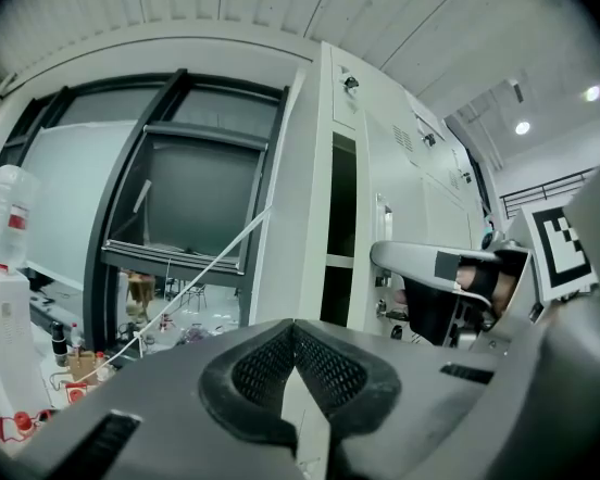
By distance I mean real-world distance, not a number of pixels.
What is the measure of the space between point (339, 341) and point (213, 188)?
1.10m

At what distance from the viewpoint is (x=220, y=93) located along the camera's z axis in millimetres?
1054

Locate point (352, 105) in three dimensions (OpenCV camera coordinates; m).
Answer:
(0.117, -0.293, 0.291)

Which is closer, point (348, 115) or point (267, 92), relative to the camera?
point (348, 115)

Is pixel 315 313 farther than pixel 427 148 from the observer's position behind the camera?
No

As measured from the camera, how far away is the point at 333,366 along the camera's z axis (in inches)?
2.74

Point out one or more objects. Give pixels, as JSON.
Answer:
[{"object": "open locker", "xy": [339, 234]}]

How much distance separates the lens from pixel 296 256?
0.784 ft

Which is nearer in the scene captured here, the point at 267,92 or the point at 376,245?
the point at 376,245

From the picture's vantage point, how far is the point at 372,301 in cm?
15.2

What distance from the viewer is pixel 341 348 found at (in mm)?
71

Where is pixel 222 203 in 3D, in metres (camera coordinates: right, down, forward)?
(-0.484, -0.228, 0.952)

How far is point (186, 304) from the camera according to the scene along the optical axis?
962 millimetres

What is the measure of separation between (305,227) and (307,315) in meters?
0.11

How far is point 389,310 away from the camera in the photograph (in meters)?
0.16

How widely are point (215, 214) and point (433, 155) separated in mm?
1086

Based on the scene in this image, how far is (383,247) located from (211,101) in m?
1.69

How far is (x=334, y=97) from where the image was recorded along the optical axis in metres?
0.28
